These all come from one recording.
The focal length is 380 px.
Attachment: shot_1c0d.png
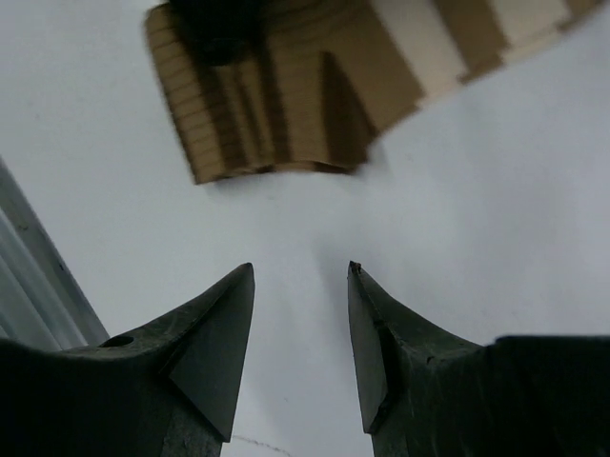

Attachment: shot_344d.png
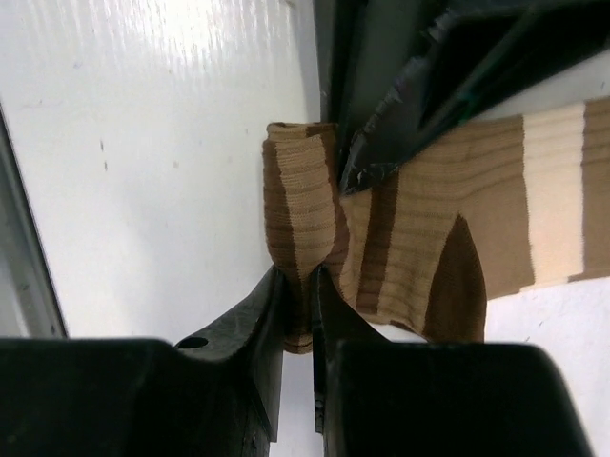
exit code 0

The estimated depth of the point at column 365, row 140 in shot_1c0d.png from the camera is 8.0 inches.
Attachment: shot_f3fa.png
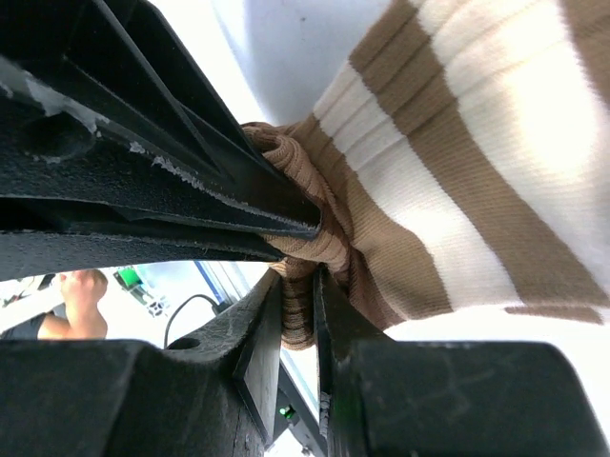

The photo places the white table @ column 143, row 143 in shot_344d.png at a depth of 5.7 inches.
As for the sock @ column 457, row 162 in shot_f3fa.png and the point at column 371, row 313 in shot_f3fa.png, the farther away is the point at column 371, row 313 in shot_f3fa.png.
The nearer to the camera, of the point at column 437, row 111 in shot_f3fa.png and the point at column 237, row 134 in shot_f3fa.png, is the point at column 437, row 111 in shot_f3fa.png.
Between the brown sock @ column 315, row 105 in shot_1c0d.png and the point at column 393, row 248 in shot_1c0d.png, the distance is 3.6 inches.
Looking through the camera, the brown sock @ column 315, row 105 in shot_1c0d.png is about 7.5 inches away.
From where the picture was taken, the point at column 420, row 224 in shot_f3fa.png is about 4.0 inches away.
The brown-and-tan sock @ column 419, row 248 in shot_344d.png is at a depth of 6.0 inches.
